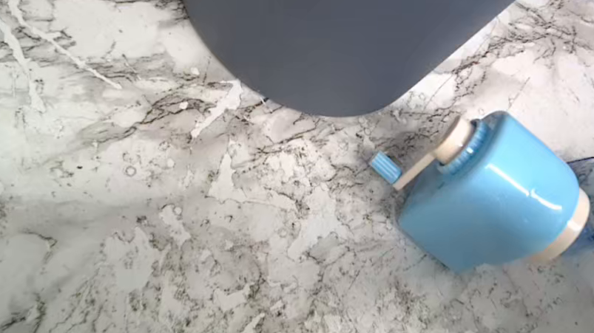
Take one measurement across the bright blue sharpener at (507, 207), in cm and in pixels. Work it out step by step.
Actual size ≈ 7.2 cm
Opposite edges: (484, 116), (521, 260)
Size in the image = √((521 - 484)² + (260 - 116)²) = 149 px
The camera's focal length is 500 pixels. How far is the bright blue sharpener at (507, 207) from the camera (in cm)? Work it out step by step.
Depth = focal length · actual size / size in the image = 500 · 7.2 / 149 = 24.2 cm
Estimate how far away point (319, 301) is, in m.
0.260
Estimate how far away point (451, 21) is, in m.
0.241
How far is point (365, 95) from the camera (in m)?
0.295
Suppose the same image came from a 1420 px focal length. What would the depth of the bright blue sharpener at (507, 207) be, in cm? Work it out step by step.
Depth = focal length · actual size / size in the image = 1420 · 7.2 / 149 = 68.6 cm
